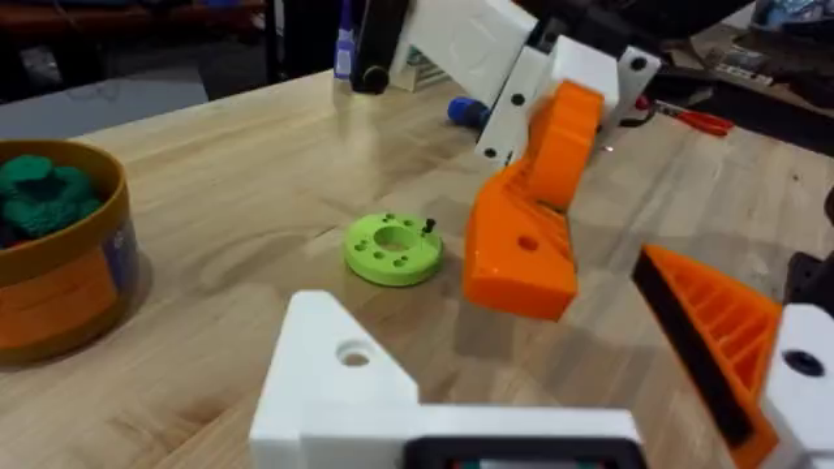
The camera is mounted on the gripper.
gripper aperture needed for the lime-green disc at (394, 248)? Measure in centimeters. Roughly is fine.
Close to 9 cm.
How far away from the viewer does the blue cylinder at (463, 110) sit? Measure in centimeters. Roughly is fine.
Approximately 67 cm.
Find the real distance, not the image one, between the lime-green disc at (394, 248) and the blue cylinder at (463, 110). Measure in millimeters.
It comes to 311 mm.
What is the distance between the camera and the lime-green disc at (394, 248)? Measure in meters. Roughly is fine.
Close to 0.44 m.
